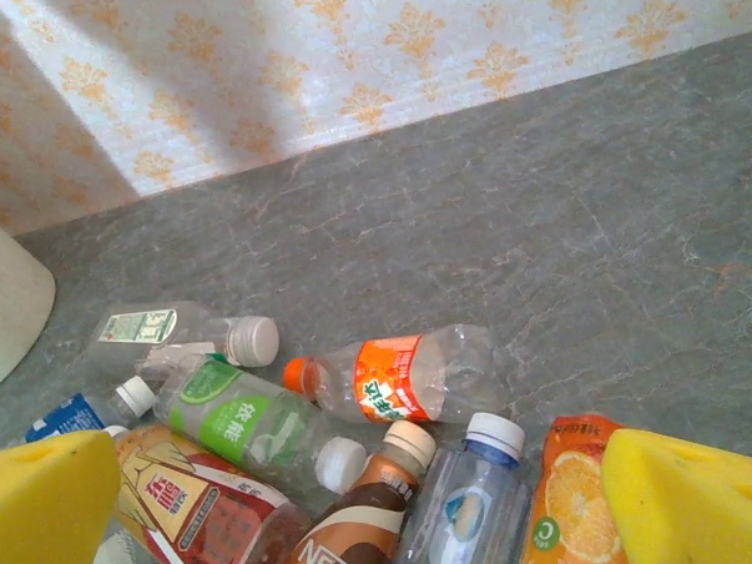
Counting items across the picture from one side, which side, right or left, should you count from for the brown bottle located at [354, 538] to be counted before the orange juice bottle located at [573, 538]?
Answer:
Left.
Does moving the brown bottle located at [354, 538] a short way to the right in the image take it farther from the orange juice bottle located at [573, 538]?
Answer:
No.
